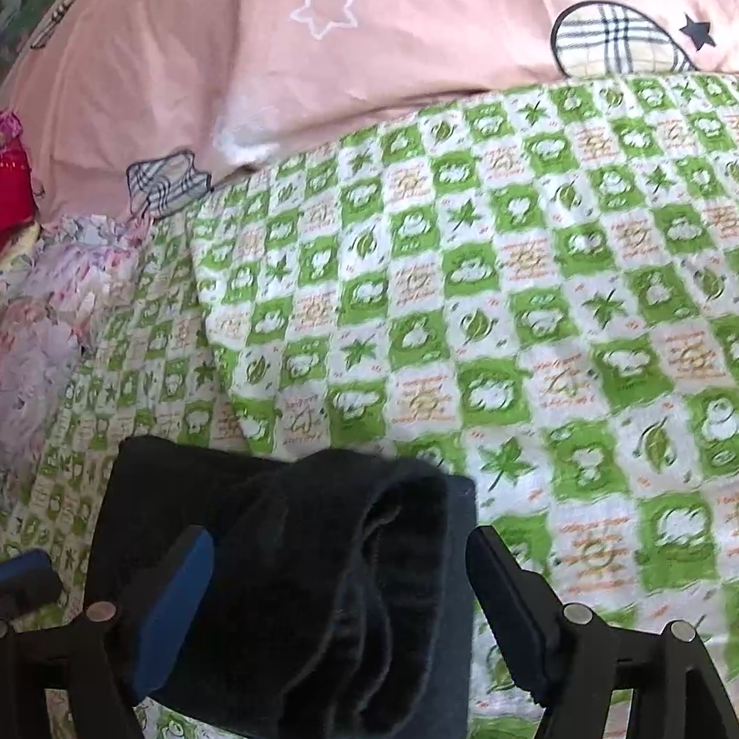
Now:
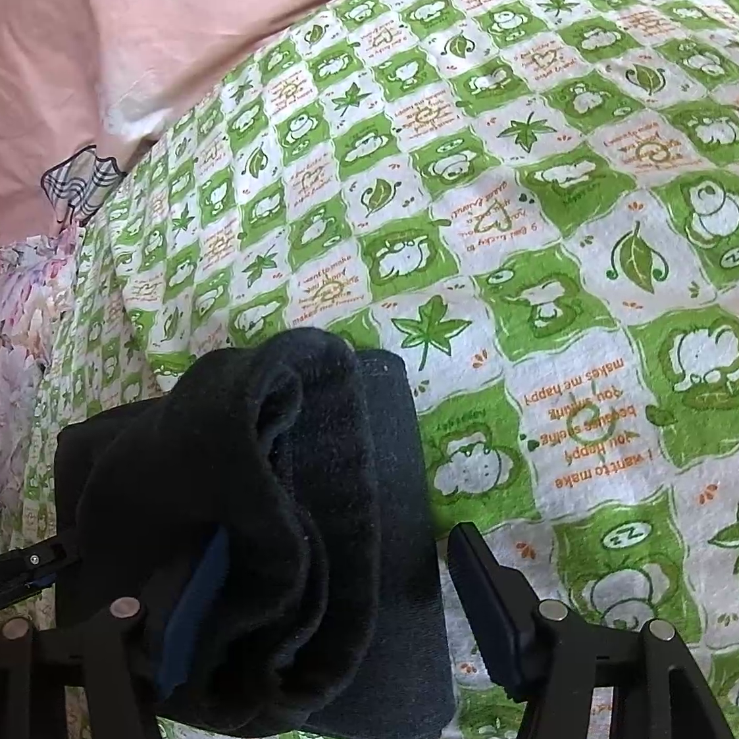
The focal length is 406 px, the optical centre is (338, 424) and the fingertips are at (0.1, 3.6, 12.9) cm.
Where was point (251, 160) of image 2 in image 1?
[360, 239]
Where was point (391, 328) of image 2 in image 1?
[476, 454]
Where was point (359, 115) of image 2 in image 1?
[470, 236]
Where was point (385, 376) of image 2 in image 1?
[466, 496]
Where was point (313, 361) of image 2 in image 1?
[419, 484]
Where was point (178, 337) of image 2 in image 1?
[263, 387]
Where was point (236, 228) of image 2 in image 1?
[334, 301]
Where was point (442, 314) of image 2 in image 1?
[516, 456]
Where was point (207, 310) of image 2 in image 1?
[301, 375]
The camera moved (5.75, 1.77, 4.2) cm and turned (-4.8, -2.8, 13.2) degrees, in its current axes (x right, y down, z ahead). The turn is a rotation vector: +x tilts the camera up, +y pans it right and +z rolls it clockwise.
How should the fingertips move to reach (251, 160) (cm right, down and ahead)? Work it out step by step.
Match in image 1: (360, 239)
Lens distortion: too large to triangulate
Depth ≈ 24.3 cm
Right of the camera ≈ -6.3 cm
Down from the camera ≈ -19.0 cm
From the fingertips = (right, down, depth) - fingertips = (-6.3, -19.0, 24.3) - (0.1, 3.6, 12.9) = (-6.4, -22.6, 11.4) cm
Would closing now pinch that exact spot? no
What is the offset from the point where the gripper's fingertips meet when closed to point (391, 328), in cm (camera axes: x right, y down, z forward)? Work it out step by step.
Match in image 1: (476, 454)
Lens distortion: small
With the camera's turn undone = (476, 454) rotated by (4.8, 2.8, -13.2) degrees = (498, 385)
Parallax in x = 498 - 391 = 107 px
Pixels from centre = 498 - 338 = 160 px
Depth = (focal length * move right - pixels from centre * move ahead) / parallax = (406 * 5.75 - 160 * 4.2) / 107 = (2334.5 - 672) / 107 = 1662.5 / 107 = 15.5 cm
Right of the camera ≈ 2.1 cm
Down from the camera ≈ -3.8 cm
From the fingertips = (right, down, depth) - fingertips = (2.1, -3.8, 15.5) - (0.1, 3.6, 12.9) = (2.0, -7.4, 2.6) cm
Would closing now pinch that exact spot? no
